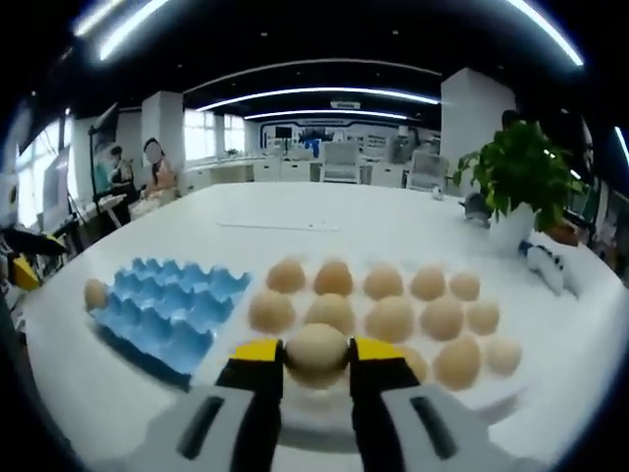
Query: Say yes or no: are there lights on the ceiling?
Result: Yes, there are bright strip lights on the dark ceiling.
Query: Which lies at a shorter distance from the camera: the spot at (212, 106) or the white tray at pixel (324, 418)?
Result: The white tray at pixel (324, 418).
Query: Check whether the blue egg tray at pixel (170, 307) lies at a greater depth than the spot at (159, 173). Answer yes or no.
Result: No.
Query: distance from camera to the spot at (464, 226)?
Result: 47.8cm.
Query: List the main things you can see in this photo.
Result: A gripper holding an egg, a tray of eggs, a blue egg tray, a white table, a leafy green plant, office chairs, people, windows and ceiling lights are in view.
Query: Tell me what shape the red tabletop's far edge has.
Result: The tabletop is white rather than red, and its far edge looks curved through the wide-angle lens.
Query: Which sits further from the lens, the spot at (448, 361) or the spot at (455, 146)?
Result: The spot at (455, 146).
